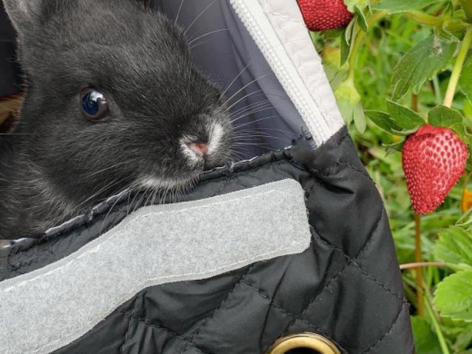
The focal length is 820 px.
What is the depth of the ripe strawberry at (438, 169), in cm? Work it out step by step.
Opposite edges: (426, 124), (426, 214)
Real span ≈ 3.3 cm
Span in the image = 214 − 124 = 90 px
Distance = focal length × real span / span in the image = 820 × 3.3 / 90 = 30.1 cm
